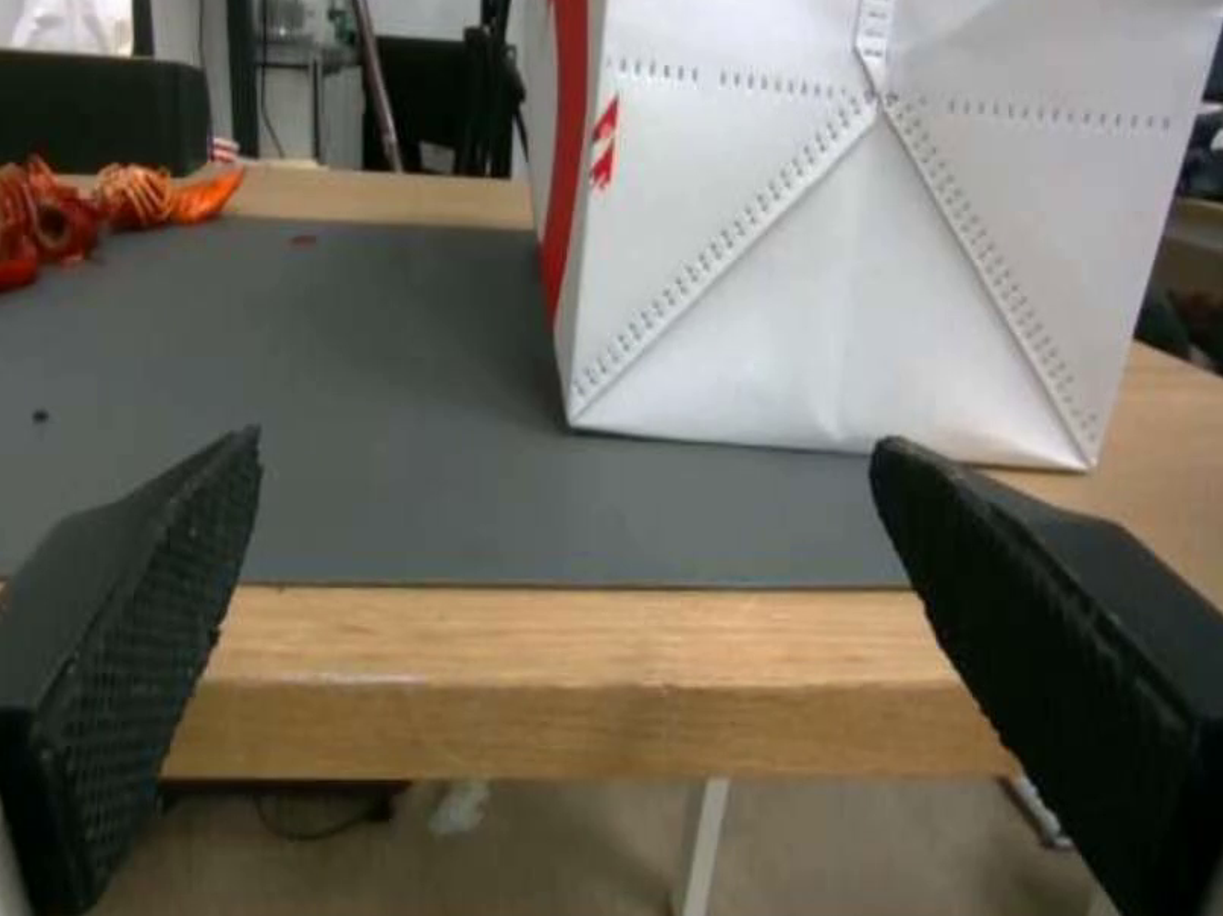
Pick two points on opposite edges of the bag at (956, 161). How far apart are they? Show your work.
Actual span ≈ 19.5 cm
Edges: (582, 142), (1178, 173)
Span in pixels = sqrt((1178 - 582)^2 + (173 - 142)^2) = 597 px
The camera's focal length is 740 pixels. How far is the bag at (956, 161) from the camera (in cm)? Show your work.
Depth = focal length * actual span / span in pixels = 740 * 19.5 / 597 = 24.2 cm
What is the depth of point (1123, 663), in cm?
7.5
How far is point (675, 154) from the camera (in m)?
0.24
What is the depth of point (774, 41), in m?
0.23
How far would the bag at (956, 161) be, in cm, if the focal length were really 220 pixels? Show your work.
Depth = focal length * actual span / span in pixels = 220 * 19.5 / 597 = 7.2 cm
